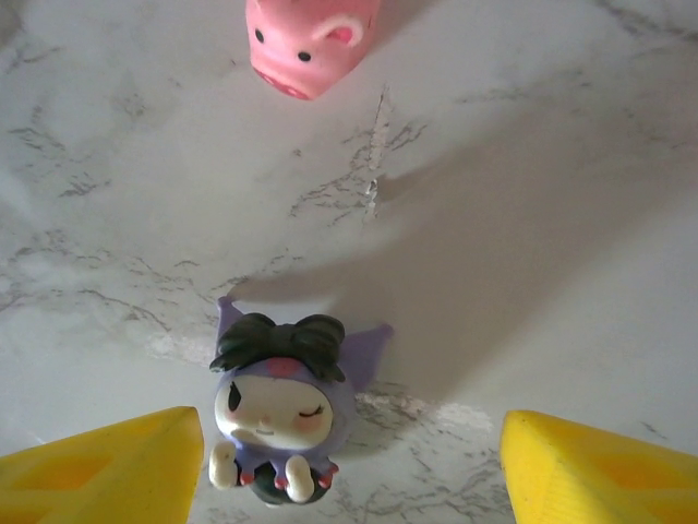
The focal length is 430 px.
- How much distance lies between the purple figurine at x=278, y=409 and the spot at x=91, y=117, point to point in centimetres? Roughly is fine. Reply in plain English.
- Going straight from the purple figurine at x=278, y=409 to the spot at x=91, y=117 covers 10 centimetres.
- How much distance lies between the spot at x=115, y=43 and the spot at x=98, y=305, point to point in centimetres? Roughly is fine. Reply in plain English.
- Going straight from the spot at x=115, y=43 to the spot at x=98, y=305 covers 8 centimetres.
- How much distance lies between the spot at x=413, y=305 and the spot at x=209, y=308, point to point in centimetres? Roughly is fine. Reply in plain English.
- Going straight from the spot at x=413, y=305 to the spot at x=209, y=308 covers 6 centimetres.
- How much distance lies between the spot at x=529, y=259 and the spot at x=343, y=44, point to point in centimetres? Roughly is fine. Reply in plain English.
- Going straight from the spot at x=529, y=259 to the spot at x=343, y=44 covers 7 centimetres.
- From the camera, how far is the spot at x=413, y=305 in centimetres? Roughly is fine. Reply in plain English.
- From the viewpoint of this photo, the spot at x=413, y=305 is 12 centimetres away.
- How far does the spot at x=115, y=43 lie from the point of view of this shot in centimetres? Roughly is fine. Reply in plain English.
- Looking through the camera, the spot at x=115, y=43 is about 12 centimetres away.
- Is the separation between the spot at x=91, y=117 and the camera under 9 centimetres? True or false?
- false
